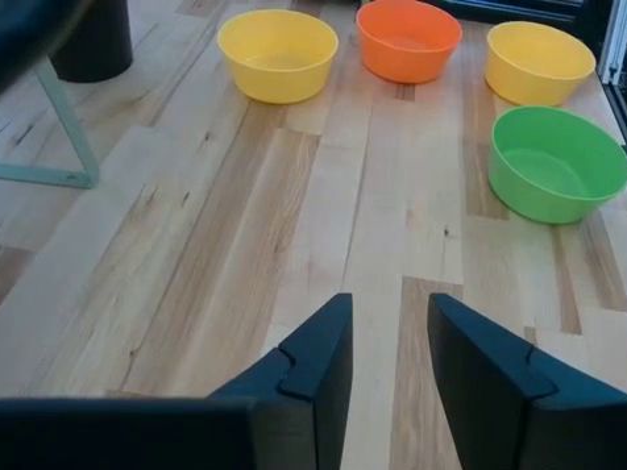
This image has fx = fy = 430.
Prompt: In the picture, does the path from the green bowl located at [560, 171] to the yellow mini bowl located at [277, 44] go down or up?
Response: up

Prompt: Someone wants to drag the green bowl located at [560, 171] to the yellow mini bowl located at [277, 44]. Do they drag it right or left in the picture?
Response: left

